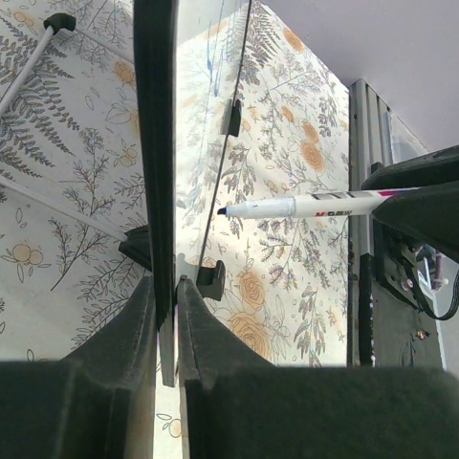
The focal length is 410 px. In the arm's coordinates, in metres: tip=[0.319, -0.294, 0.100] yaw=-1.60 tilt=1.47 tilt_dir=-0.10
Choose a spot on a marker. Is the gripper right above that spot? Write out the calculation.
Marker: at (346, 203)
Going straight down, the gripper lands at: (70, 350)
Gap right in the image ≈ 0.065 m
Gap up in the image ≈ 0.041 m
Image right, in the arm's axes = (cos(yaw), sin(yaw)) = (cos(-1.60), sin(-1.60)) = (-0.029, -1.000)
Image up, in the arm's axes = (-sin(yaw), cos(yaw)) = (1.000, -0.029)
Move = gap right × image right + gap up × image up = 0.065 × (-0.029, -1.000) + 0.041 × (1.000, -0.029) = (0.039, -0.066) m
Target = tip + move = (0.319, -0.294) + (0.039, -0.066) = (0.358, -0.360) m
Length of the move = √(0.039² + (-0.066)²) = 0.077 m
Lined up (within 0.02 m)? 0.077 ≥ 0.02, so no
